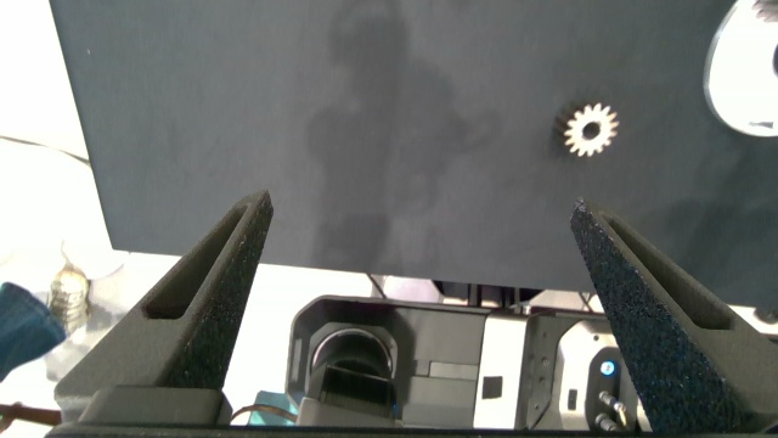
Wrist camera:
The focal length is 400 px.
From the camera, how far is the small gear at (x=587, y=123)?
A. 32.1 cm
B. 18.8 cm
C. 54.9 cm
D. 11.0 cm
A.
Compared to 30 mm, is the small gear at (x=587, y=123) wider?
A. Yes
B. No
A.
